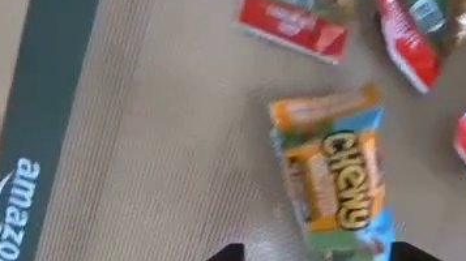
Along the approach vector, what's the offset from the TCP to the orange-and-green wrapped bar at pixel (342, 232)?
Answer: 3.9 centimeters from the fingertips.
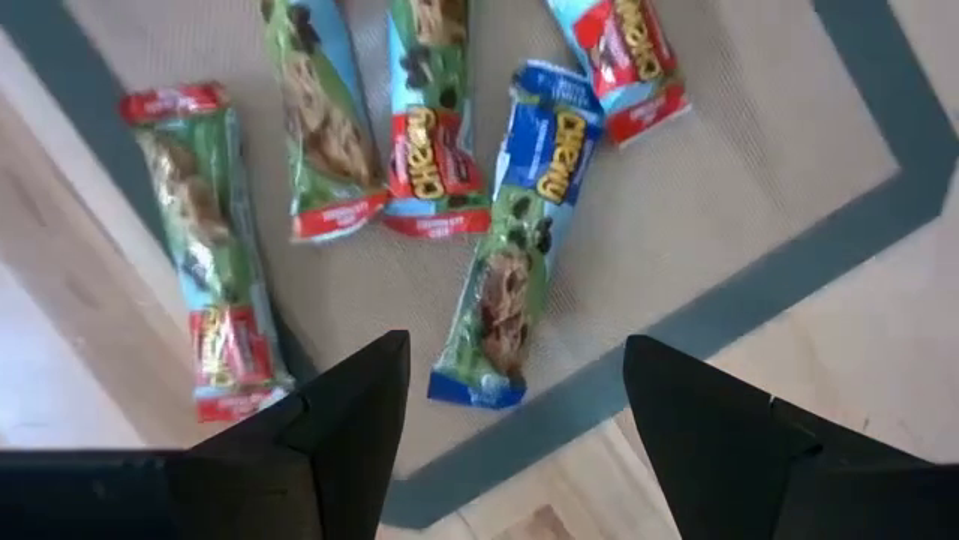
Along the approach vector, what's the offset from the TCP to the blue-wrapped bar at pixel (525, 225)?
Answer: 9.2 centimeters from the fingertips.
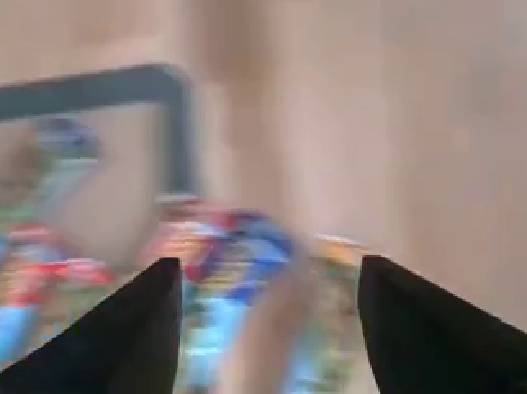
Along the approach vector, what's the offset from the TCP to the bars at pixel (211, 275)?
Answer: 16.8 centimeters from the fingertips.
